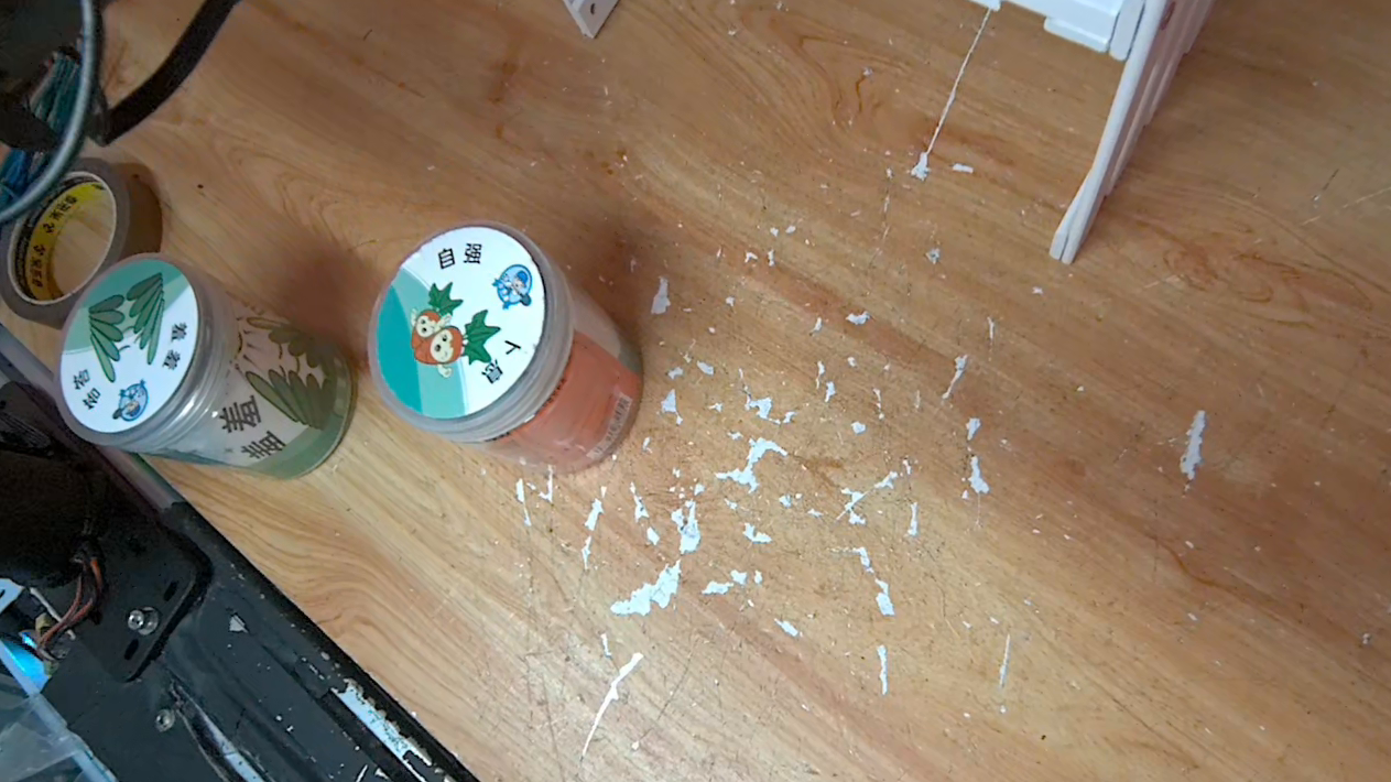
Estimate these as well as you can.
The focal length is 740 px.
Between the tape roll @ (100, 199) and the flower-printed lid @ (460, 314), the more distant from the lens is the tape roll.
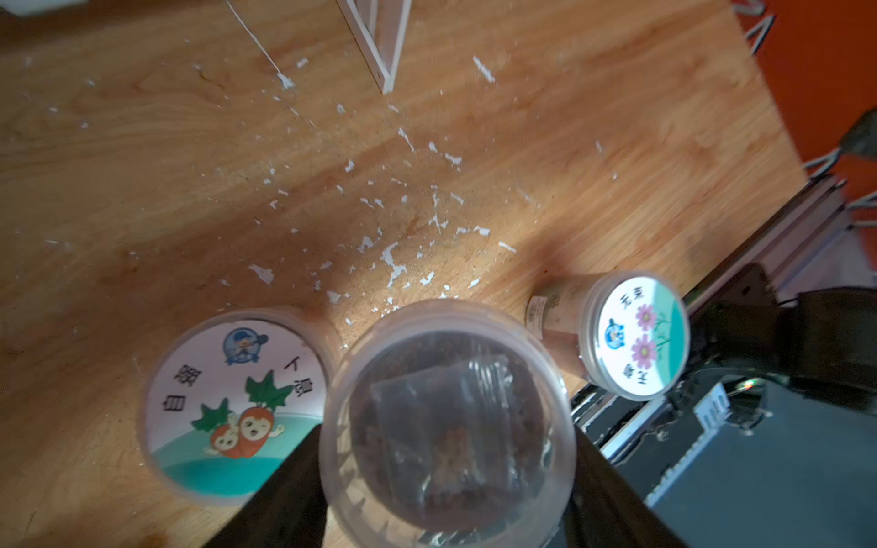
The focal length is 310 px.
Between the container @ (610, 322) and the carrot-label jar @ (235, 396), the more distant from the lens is the container.
